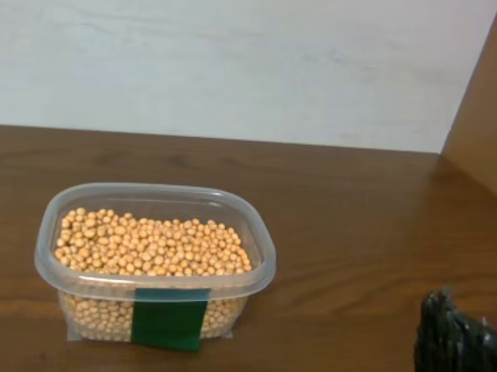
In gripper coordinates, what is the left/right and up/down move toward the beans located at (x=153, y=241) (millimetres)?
Left 32mm, then down 90mm
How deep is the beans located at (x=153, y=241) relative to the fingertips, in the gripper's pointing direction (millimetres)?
201mm
